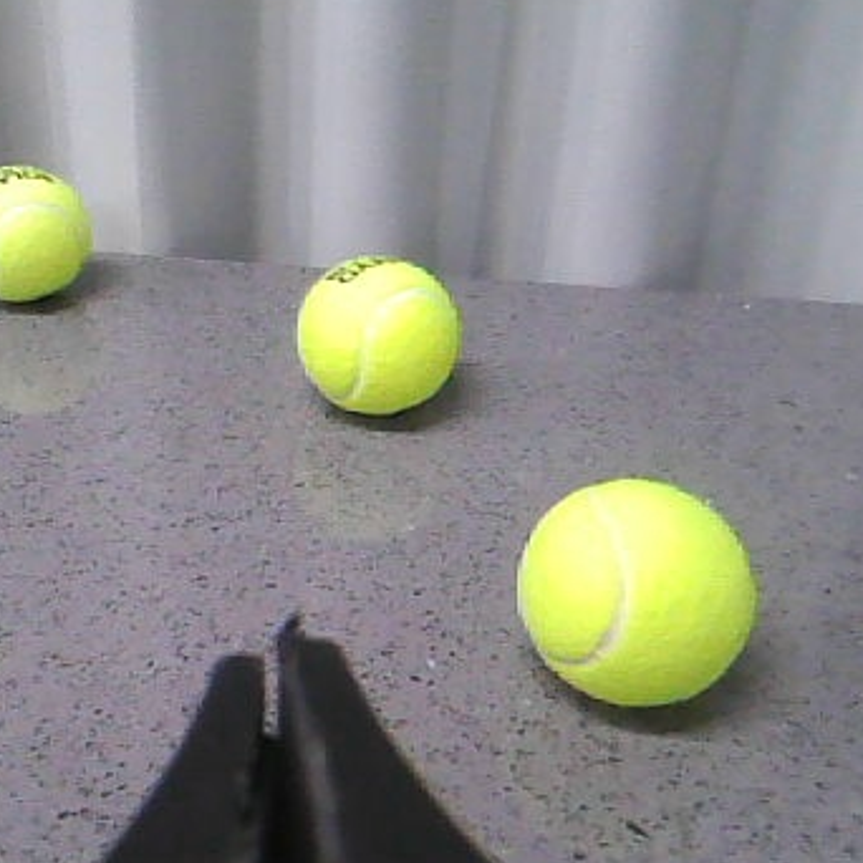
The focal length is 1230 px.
[request] Could you tell me whether the tennis ball at 637,591 would fit into a gap 3 centimetres wide? True or false?
[reply] false
[request] Give the depth of the tennis ball at 637,591 relative to the camera.
[reply] 34.2 centimetres
